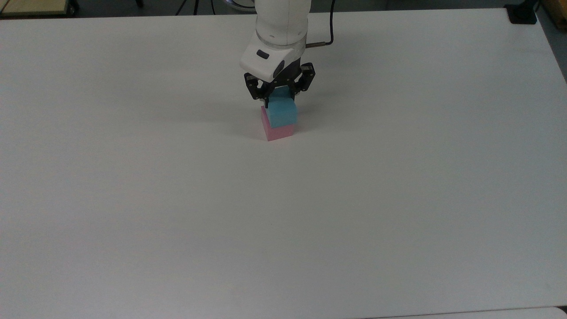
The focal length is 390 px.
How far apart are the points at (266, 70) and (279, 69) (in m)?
0.028
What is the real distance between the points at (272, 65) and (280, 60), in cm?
1.5
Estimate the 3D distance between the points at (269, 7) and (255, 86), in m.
0.220
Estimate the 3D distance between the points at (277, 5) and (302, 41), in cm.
10.1
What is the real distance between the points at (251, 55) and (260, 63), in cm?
2.2
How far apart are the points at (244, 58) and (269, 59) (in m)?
0.041
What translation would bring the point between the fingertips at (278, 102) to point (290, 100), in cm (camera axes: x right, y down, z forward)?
2.6, -0.2, -0.7
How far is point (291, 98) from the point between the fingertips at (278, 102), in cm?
3.1
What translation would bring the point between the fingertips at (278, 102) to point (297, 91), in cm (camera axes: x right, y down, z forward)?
3.8, -1.7, -4.2
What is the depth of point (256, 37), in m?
0.655
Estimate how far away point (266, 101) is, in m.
0.828
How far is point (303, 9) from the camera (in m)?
0.587
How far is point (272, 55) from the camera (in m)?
0.645
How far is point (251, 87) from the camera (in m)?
0.771
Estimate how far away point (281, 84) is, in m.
0.788
